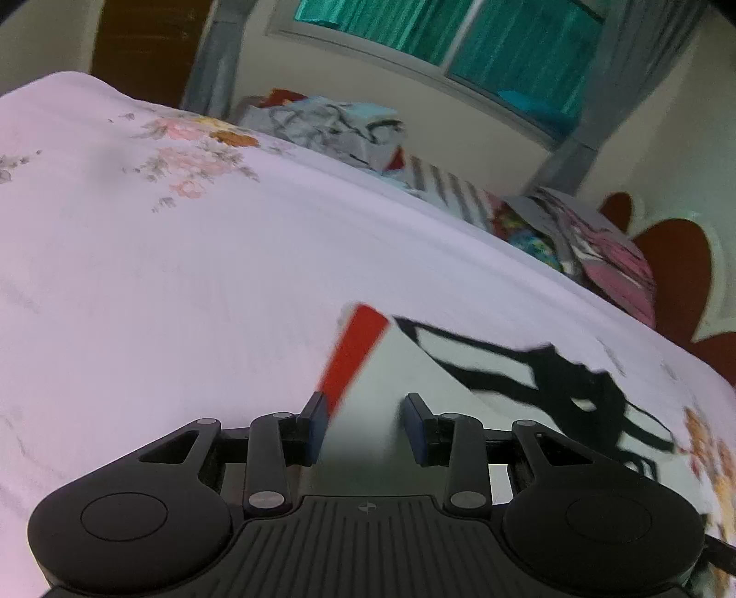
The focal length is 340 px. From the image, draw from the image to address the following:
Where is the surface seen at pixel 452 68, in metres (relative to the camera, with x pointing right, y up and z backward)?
(0.409, 1.244, -1.339)

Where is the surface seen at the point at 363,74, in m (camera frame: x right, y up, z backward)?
(-0.028, 1.158, -1.330)

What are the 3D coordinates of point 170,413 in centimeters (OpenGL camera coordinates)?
(-9.0, -4.2, -13.4)

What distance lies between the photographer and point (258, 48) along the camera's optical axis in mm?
1208

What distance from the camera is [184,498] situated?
56 millimetres

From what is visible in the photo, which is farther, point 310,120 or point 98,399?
point 310,120

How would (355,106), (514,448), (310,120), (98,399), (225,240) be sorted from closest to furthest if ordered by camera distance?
1. (514,448)
2. (98,399)
3. (225,240)
4. (310,120)
5. (355,106)

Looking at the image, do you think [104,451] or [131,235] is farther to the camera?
[131,235]

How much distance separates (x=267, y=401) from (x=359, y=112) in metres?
1.289

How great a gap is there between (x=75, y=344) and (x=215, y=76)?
5.434 feet

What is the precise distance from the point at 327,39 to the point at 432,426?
1.778 metres

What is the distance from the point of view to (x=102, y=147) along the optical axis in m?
0.231

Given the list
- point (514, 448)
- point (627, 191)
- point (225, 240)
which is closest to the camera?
point (514, 448)

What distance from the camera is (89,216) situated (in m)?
0.181

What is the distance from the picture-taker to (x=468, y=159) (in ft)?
5.146

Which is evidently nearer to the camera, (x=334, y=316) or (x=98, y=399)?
(x=98, y=399)

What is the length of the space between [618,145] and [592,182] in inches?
11.94

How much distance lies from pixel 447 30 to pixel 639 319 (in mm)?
1549

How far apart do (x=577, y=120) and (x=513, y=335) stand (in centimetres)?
180.3

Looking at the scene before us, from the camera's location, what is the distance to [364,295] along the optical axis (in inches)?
9.46

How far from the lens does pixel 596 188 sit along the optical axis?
5.103 ft

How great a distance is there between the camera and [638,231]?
4.190ft

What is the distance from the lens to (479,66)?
4.351 ft
